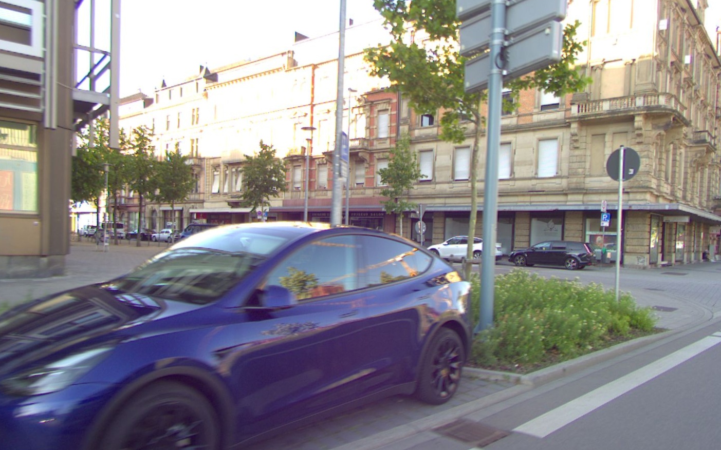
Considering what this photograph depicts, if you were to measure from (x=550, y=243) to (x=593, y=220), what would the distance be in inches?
284

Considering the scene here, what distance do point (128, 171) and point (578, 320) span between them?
35.8m

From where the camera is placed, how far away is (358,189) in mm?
41112

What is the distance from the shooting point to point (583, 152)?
31.2m

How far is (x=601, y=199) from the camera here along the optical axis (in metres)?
30.7

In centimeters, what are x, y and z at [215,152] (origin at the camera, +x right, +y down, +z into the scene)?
(-1515, -731, 5241)

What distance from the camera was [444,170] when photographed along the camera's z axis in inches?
1446

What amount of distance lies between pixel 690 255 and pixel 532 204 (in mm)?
15313

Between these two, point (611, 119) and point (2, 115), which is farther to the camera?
point (611, 119)

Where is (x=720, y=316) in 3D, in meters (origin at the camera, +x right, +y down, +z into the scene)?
(7.44, 1.85, 11.21)

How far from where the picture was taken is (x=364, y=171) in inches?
1620

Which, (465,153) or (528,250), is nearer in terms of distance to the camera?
(528,250)

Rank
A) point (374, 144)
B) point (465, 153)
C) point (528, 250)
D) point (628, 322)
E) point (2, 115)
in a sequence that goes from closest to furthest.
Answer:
1. point (628, 322)
2. point (2, 115)
3. point (528, 250)
4. point (465, 153)
5. point (374, 144)

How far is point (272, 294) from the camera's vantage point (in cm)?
317

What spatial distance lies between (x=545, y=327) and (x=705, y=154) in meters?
41.0

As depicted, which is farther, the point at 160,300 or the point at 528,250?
the point at 528,250

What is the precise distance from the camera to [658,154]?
3083cm

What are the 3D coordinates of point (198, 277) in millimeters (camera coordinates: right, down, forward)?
(-1523, 477, 4648)

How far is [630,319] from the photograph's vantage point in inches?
340

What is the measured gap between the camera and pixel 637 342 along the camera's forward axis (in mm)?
7876

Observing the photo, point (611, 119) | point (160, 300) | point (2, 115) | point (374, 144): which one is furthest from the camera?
point (374, 144)

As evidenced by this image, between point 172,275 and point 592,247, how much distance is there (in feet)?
86.9

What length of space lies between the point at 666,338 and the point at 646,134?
24.1 metres
